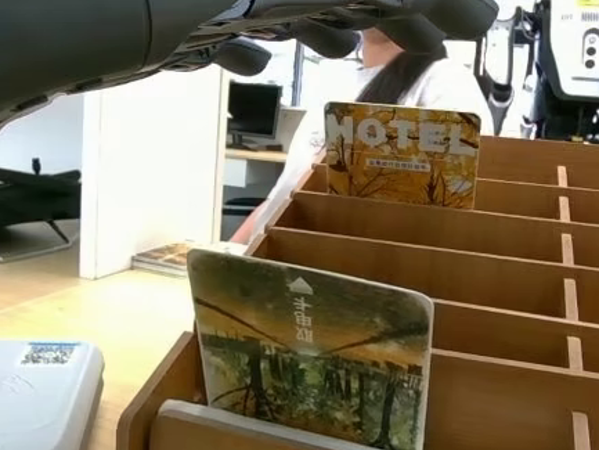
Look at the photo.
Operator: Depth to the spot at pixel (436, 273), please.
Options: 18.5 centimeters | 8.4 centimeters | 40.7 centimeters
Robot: 18.5 centimeters
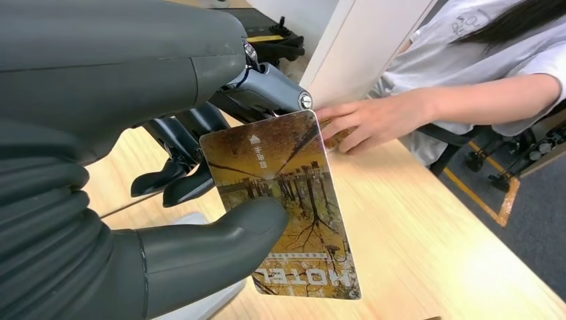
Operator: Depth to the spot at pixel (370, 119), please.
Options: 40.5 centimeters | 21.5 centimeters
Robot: 40.5 centimeters
